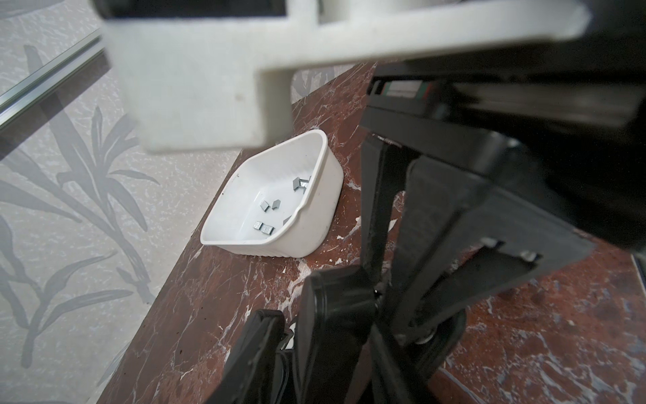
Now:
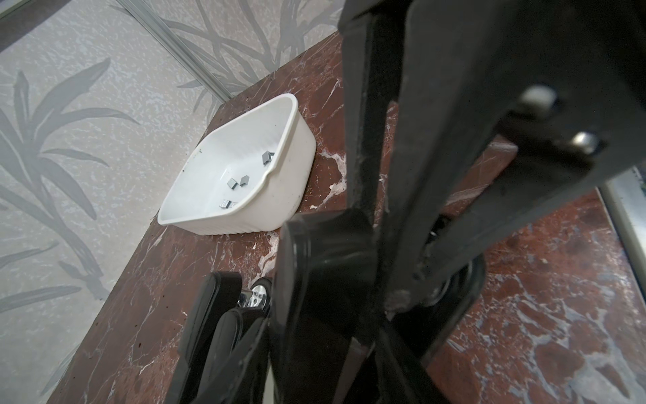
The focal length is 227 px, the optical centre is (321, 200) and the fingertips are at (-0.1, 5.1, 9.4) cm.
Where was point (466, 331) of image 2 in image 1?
[487, 385]
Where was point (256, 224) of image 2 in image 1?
[286, 251]
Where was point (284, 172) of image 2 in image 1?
[314, 205]
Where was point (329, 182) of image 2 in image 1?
[355, 214]
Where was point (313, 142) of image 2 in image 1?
[341, 172]
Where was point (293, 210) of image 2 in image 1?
[321, 240]
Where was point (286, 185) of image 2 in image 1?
[315, 218]
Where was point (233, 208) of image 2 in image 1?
[267, 237]
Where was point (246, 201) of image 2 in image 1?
[280, 234]
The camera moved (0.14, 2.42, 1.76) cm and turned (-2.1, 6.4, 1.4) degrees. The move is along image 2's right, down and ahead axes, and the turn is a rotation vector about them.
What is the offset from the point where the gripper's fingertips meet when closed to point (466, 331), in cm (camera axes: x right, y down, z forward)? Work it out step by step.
In image 1: (487, 385)
Lens distortion: small, but non-square pixels can throw off triangulation
Depth ≈ 13.1 cm
Right of the camera ≈ 8.3 cm
Down from the camera ≈ 7.1 cm
Offset = (right, down, depth) − fingertips = (8.3, 7.1, 13.1) − (-0.1, 5.1, 9.4) = (8.4, 2.0, 3.7) cm
Between the fingers? no
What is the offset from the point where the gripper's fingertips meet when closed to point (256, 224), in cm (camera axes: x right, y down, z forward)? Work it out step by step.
In image 1: (286, 251)
Lens distortion: small, but non-square pixels can throw off triangulation
Depth ≈ 24.9 cm
Right of the camera ≈ -7.2 cm
Down from the camera ≈ 2.4 cm
Offset = (right, down, depth) − fingertips = (-7.2, 2.4, 24.9) − (-0.1, 5.1, 9.4) = (-7.1, -2.7, 15.5) cm
Between the fingers? no
